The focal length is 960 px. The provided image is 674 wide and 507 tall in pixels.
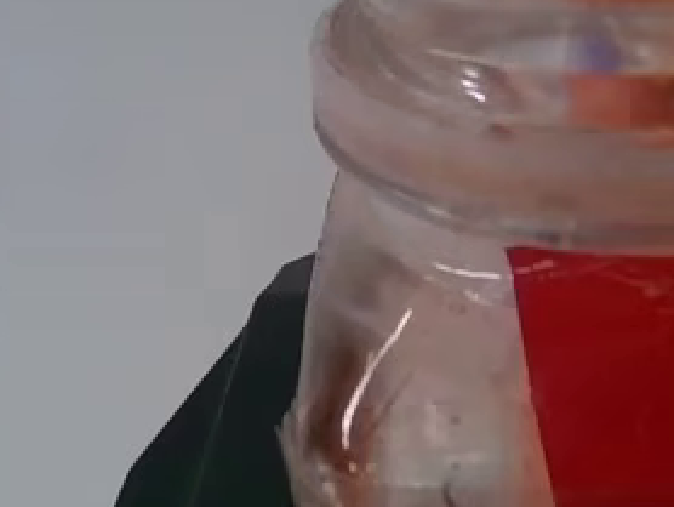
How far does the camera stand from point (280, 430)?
6.9cm

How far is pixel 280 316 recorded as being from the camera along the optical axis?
0.072 meters

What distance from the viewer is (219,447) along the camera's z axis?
2.72 inches

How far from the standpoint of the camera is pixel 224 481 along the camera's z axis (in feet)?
0.220

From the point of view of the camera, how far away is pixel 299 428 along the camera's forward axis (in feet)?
0.227
